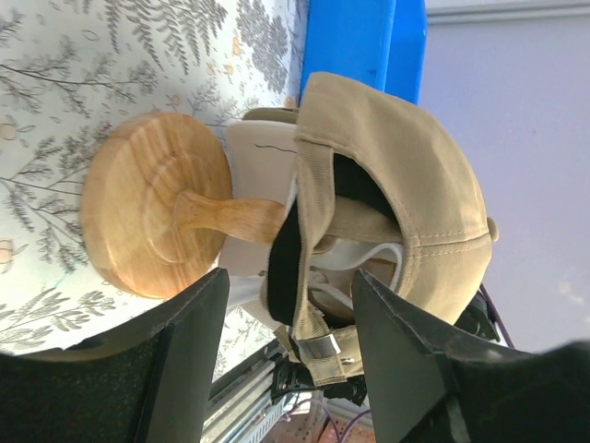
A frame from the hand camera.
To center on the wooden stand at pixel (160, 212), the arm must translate left.
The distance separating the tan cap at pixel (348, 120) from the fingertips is 81 mm.
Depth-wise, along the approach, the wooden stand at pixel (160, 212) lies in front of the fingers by 103 mm.
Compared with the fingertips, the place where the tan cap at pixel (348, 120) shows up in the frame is higher.
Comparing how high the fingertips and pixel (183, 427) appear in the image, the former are higher.
